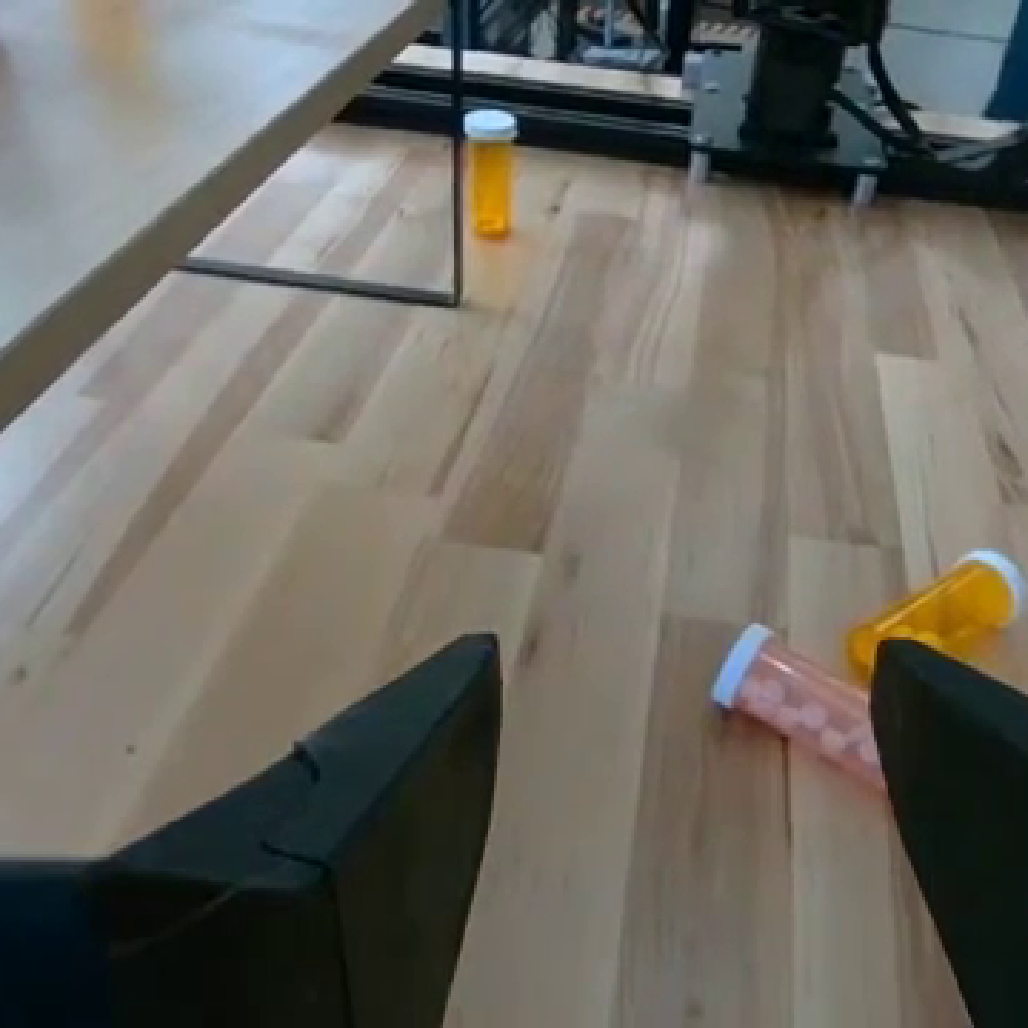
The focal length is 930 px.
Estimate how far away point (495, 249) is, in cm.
50.5
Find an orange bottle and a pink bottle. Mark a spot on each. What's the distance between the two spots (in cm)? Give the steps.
Orange bottle: at (972, 601), depth ~ 31.3 cm
Pink bottle: at (775, 686), depth ~ 27.8 cm
Gap across the image ~ 7.6 cm
Depth gap = 31.3 - 27.8 = 3.5 cm
Distance = sqrt(gap across the image**2 + depth gap**2) = sqrt(7.6**2 + 3.5**2) = 8.4 cm
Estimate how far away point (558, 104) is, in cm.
64.4
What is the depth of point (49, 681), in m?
0.28
